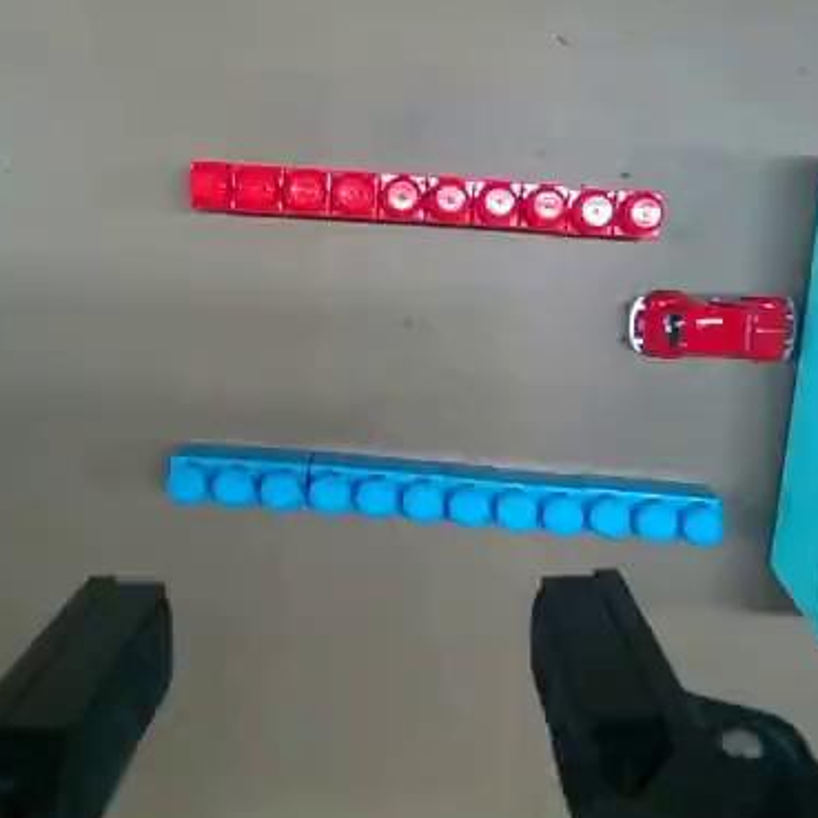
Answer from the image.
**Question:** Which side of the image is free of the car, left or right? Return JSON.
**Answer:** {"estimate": "left"}

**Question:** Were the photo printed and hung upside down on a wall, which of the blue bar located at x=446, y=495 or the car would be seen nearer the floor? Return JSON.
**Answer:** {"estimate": "the car"}

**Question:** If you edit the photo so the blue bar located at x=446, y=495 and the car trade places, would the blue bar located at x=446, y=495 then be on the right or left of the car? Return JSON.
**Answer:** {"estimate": "right"}

